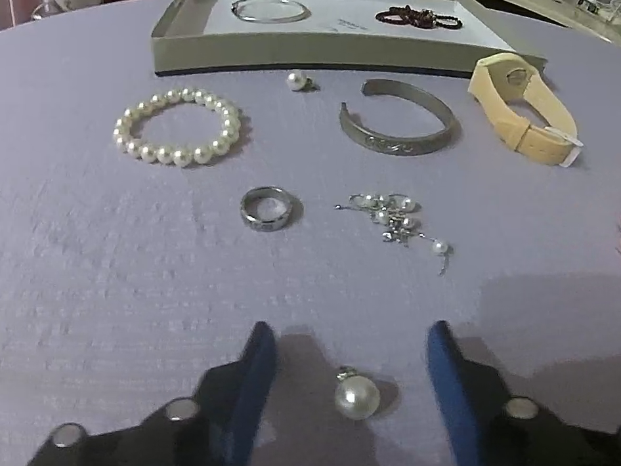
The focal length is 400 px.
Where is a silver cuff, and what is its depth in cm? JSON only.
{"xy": [261, 193], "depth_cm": 16.9}
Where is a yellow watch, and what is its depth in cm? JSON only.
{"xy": [502, 77], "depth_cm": 23.9}
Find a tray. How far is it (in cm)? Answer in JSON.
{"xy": [276, 44], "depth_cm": 23.4}
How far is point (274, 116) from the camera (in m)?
0.212
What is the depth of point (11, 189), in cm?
15.3
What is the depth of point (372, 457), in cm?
10.7
